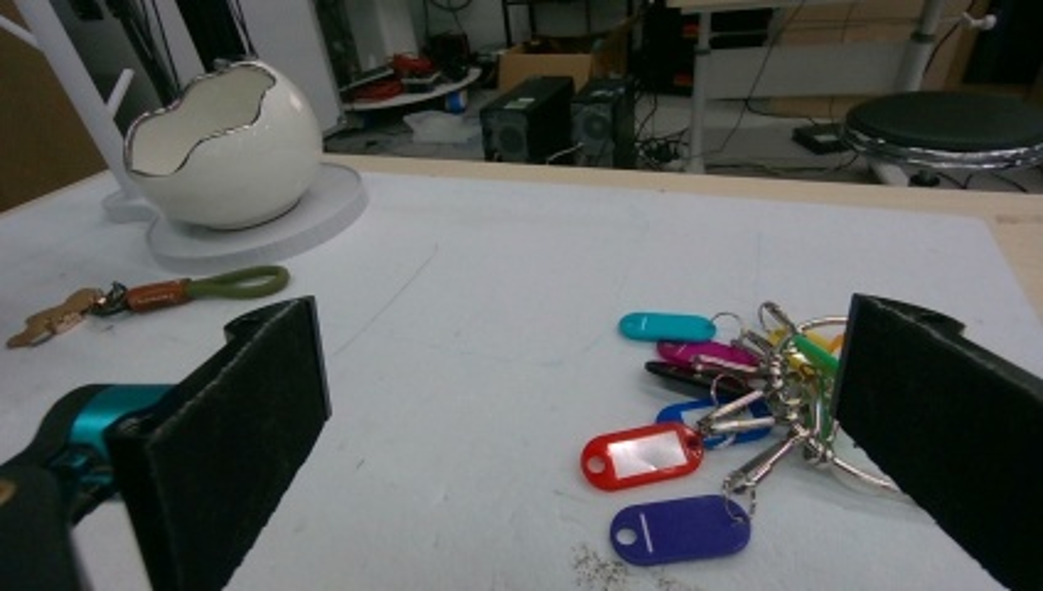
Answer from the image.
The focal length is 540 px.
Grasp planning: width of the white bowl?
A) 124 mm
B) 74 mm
A)
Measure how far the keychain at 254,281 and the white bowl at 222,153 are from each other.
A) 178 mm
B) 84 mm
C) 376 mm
B)
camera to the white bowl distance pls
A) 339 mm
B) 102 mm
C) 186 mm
A)
